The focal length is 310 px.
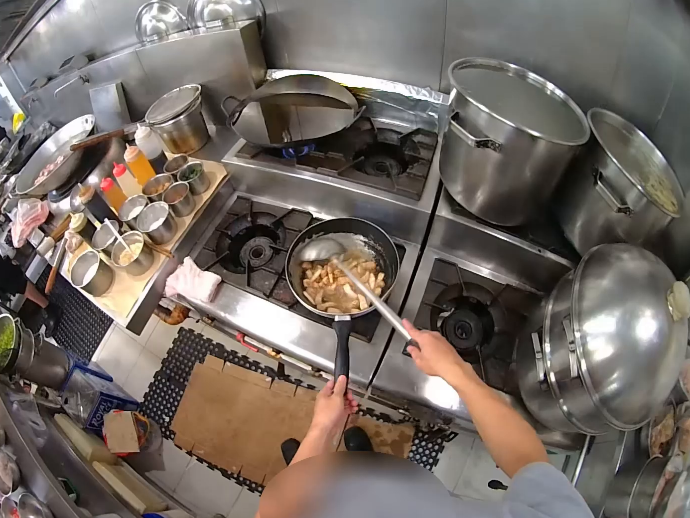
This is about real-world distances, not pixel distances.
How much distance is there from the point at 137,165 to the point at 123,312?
544mm

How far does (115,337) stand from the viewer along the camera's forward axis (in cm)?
148.6

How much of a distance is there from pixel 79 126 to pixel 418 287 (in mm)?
1768

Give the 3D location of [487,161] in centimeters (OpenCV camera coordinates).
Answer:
(35.3, -23.5, 67.1)

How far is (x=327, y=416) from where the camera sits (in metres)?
0.508

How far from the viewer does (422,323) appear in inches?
30.92

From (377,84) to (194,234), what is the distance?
30.60 inches

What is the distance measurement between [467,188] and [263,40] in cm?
87.9

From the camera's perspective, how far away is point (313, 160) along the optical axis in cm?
89.1

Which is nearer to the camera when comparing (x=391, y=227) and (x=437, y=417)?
(x=437, y=417)

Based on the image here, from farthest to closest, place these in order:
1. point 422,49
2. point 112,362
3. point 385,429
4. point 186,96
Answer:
point 112,362 > point 385,429 > point 186,96 > point 422,49

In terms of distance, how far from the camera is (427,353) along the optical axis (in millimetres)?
507

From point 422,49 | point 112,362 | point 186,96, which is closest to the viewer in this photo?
point 422,49

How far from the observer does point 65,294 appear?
1671mm

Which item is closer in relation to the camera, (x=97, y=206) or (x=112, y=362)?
(x=97, y=206)

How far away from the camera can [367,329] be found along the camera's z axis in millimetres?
787

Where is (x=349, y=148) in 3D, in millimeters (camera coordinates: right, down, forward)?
(22, -341, 915)

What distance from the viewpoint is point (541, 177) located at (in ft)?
2.034

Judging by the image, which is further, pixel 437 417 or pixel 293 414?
pixel 293 414

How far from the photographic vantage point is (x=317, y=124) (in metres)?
1.175

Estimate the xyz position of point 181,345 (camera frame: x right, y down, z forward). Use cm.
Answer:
(-88.0, 47.5, 146.1)

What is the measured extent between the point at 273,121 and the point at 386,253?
764 mm

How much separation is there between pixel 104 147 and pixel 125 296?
88.3cm
